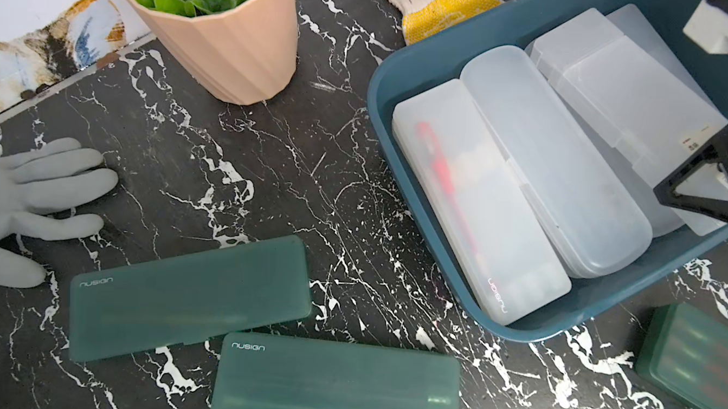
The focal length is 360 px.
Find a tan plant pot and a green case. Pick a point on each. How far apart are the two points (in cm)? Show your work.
Tan plant pot: pixel (234, 48), depth ~ 29.0 cm
Green case: pixel (187, 298), depth ~ 30.4 cm
Difference in the image plane ~ 19.4 cm
Depth difference = 30.4 - 29.0 = 1.4 cm
Distance = sqrt(difference in the image plane**2 + depth difference**2) = sqrt(19.4**2 + 1.4**2) = 19.5 cm
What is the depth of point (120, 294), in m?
0.302
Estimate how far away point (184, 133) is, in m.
0.371
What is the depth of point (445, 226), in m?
0.298
